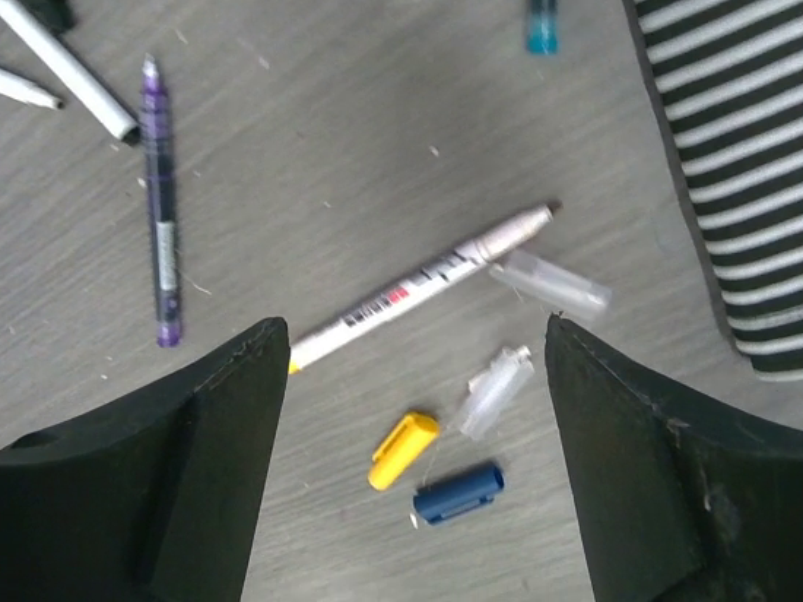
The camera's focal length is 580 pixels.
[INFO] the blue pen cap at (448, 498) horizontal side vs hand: right
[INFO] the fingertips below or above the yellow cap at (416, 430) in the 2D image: above
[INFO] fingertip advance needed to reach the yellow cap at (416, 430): 0.016m
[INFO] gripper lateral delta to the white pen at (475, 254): right: 0.023m
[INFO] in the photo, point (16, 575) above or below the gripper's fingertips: below
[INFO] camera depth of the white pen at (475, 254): 0.213m
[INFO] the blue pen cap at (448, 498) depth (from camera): 0.250m
